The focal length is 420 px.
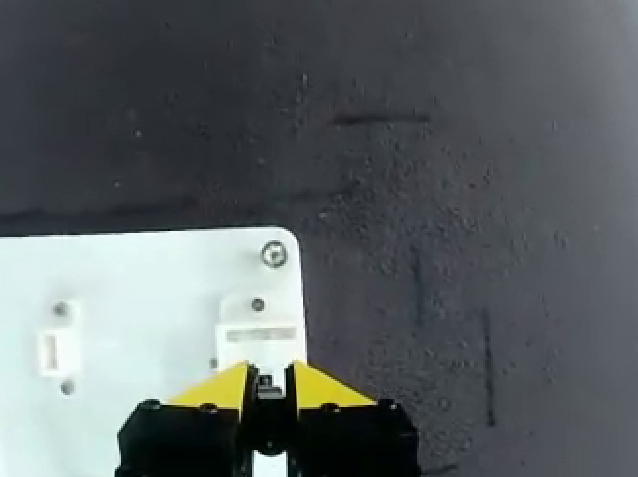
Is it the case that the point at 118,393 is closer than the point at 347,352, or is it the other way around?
the point at 118,393

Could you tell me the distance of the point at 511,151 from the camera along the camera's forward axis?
18.6 cm

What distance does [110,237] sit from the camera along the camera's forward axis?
0.477 feet

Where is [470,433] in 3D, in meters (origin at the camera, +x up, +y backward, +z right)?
(-0.089, -0.165, 0.070)

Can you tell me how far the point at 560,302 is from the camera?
0.591 ft

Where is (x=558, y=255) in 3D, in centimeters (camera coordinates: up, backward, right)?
(-1.0, -18.3, 12.0)

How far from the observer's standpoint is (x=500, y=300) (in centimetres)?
17.5

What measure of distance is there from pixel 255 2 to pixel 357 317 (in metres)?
0.154

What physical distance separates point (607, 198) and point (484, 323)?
0.111m

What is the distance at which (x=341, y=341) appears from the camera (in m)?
0.162

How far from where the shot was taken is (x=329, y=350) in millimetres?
161

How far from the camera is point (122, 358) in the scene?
0.140m

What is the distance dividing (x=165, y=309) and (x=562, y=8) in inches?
11.57

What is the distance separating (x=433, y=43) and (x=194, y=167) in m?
0.132

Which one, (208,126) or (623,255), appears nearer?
(208,126)

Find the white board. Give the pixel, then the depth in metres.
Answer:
(77, 329), 0.137 metres

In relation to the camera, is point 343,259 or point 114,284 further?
point 343,259

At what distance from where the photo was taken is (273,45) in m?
0.175
